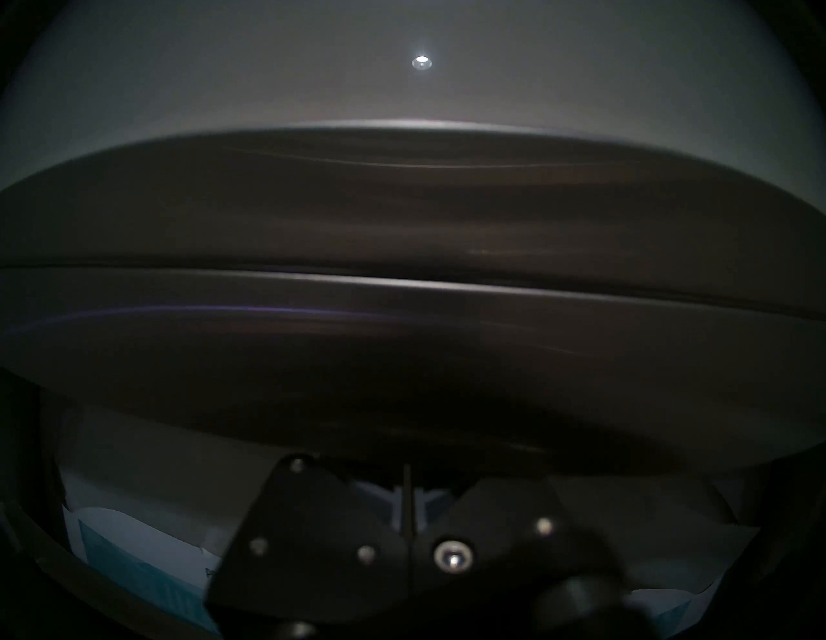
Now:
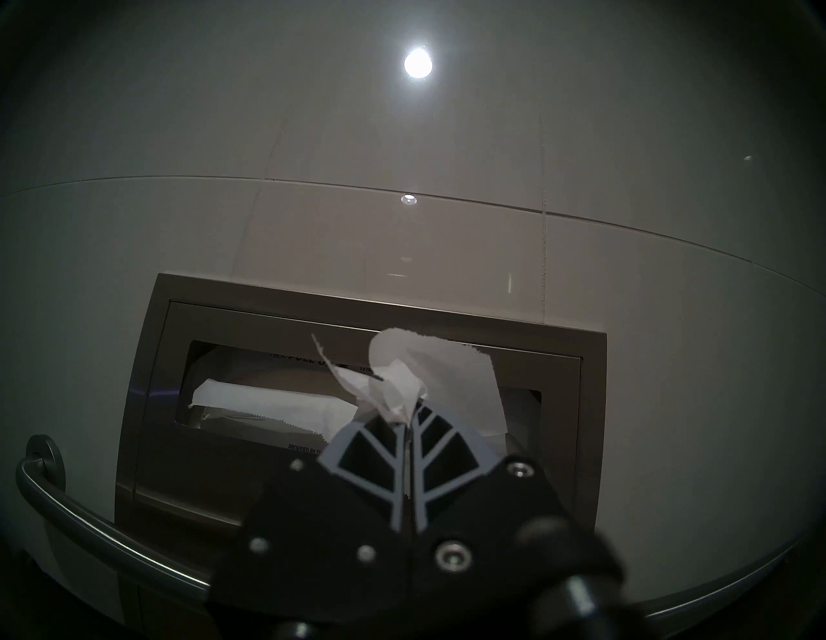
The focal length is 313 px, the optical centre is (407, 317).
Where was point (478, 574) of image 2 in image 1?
on the gripper
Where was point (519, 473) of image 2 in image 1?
on the gripper
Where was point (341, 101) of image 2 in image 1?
out of view
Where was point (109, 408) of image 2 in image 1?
out of view
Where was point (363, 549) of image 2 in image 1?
on the gripper
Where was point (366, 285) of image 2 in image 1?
[303, 64]
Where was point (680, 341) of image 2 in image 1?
out of view
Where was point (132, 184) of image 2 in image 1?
out of view
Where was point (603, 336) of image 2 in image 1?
out of view
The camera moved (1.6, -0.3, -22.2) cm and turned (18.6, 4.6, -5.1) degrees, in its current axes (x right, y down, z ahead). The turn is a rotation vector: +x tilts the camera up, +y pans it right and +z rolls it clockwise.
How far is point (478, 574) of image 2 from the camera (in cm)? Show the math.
Match in image 1: it moves with the camera, so can't triangulate
Depth ≈ 4.8 cm
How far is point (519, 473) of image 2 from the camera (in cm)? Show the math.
Match in image 1: it moves with the camera, so can't triangulate
Depth ≈ 7.4 cm
